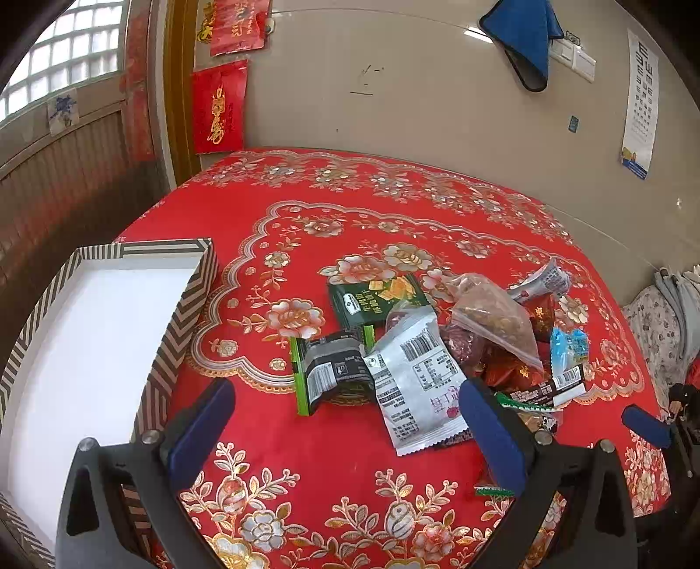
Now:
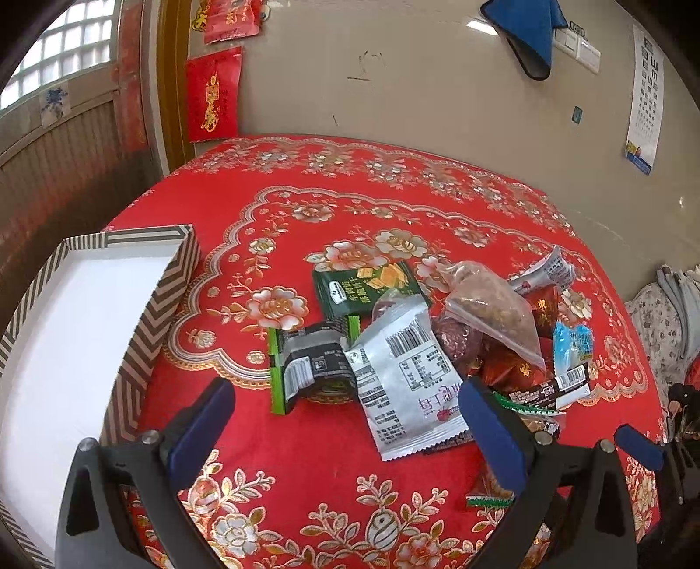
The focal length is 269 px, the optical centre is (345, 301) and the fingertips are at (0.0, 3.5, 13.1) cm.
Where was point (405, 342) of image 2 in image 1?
[418, 348]
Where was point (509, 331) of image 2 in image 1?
[509, 337]
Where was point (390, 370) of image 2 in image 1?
[404, 373]
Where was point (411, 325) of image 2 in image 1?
[422, 333]
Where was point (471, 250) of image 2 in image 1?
[473, 262]
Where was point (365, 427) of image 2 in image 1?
[381, 426]
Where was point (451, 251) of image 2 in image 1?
[454, 263]
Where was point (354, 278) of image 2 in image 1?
[366, 290]
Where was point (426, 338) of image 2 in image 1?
[436, 344]
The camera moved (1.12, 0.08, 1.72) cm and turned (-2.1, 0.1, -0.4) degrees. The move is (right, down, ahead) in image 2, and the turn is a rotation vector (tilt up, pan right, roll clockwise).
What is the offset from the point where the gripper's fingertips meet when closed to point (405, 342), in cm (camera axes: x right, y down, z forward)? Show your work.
In image 1: (418, 348)
Lens distortion: small
Corrected for the turn = (418, 348) rotated by (2.1, -0.1, 0.4) degrees = (417, 338)
Parallax in x = 417 - 405 = 12 px
Pixels from centre = 417 - 345 = 72 px
Depth = (focal length × move right - pixels from centre × move ahead) / parallax = (269 × 1.12 - 72 × 1.72) / 12 = (301.28 - 123.84) / 12 = 177.44 / 12 = 14.8 cm
Right of the camera ≈ 3.4 cm
Down from the camera ≈ 2.4 cm
Offset = (right, down, depth) - fingertips = (3.4, 2.4, 14.8) - (0.0, 3.5, 13.1) = (3.4, -1.1, 1.7) cm
Would closing now pinch that exact spot? no
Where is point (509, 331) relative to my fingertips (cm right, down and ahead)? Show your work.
In image 1: (509, 337)
Lens distortion: too large to triangulate
Depth ≈ 15.8 cm
Right of the camera ≈ 11.2 cm
Down from the camera ≈ 2.1 cm
Offset = (right, down, depth) - fingertips = (11.2, 2.1, 15.8) - (0.0, 3.5, 13.1) = (11.2, -1.4, 2.7) cm
Would closing now pinch that exact spot? no
